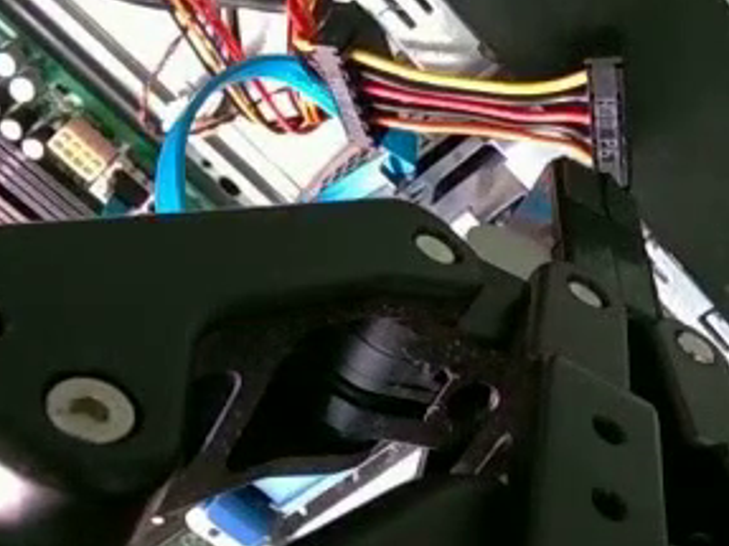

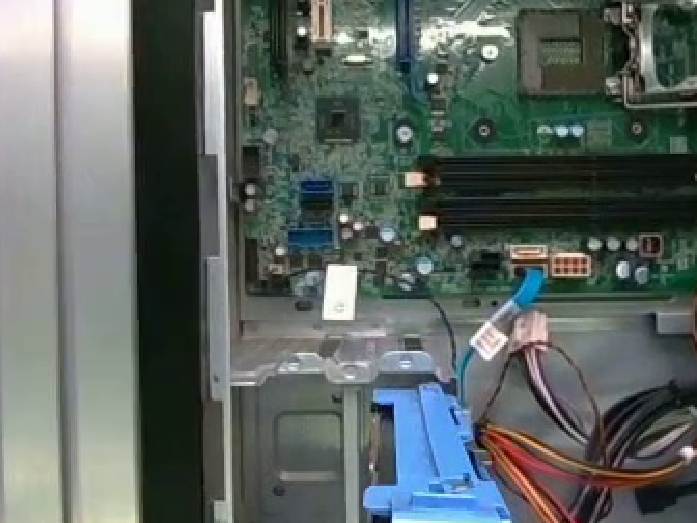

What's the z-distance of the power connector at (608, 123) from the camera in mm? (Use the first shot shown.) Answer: Around 157 millimeters.
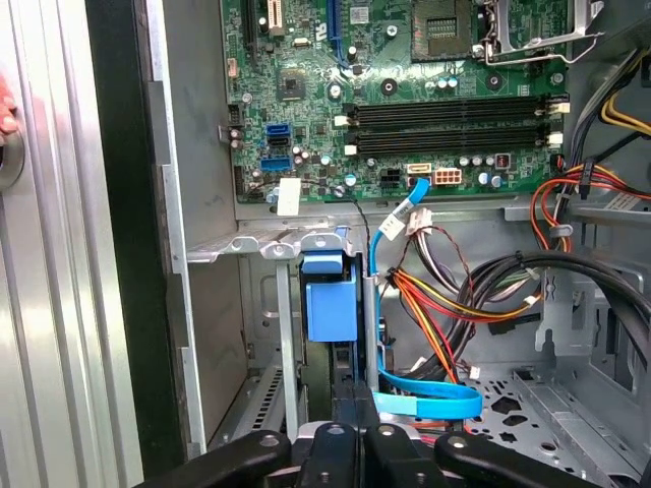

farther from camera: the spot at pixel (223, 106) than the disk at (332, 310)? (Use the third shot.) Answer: Yes.
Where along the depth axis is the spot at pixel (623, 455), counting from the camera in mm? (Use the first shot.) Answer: Around 88 millimeters.
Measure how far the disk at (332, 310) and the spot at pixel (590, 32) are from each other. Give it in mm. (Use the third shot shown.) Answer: Around 248 millimeters.
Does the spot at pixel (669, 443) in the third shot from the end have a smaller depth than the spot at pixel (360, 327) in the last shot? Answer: Yes.
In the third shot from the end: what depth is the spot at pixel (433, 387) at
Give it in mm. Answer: Around 115 millimeters.
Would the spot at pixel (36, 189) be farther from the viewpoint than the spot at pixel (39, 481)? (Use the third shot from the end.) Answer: Yes.
